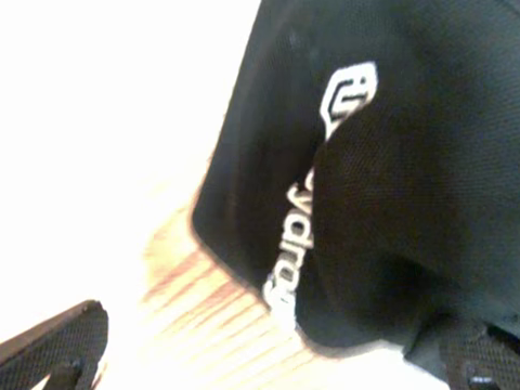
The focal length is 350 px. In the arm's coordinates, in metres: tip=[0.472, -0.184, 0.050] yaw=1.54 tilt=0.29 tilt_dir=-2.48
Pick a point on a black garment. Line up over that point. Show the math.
Black garment: at (466, 216)
Where the gripper would land: (299, 247)
Gap right in the image ≈ 0.048 m
Gap up in the image ≈ 0.029 m
Image right, in the arm's axes = (cos(yaw), sin(yaw)) = (cos(1.54), sin(1.54)) = (0.031, 1.000)
Image up, in the arm's axes = (-sin(yaw), cos(yaw)) = (-1.000, 0.031)
Move = gap right · image right + gap up · image up = 0.048 · (0.031, 1.000) + 0.029 · (-1.000, 0.031) = (-0.028, 0.049) m
Target = tip + move = (0.472, -0.184) + (-0.028, 0.049) = (0.444, -0.135) m
Length of the move = √((-0.028)² + 0.049²) = 0.056 m
Lined up already (within 0.02 m)? 0.056 ≥ 0.02, so no
